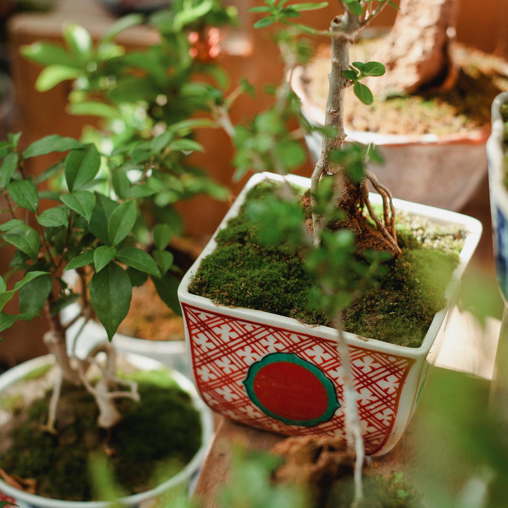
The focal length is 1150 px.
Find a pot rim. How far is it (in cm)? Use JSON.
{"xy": [328, 331], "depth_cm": 35.6}
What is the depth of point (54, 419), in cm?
46.0
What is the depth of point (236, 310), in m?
0.365
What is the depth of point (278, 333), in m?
0.366
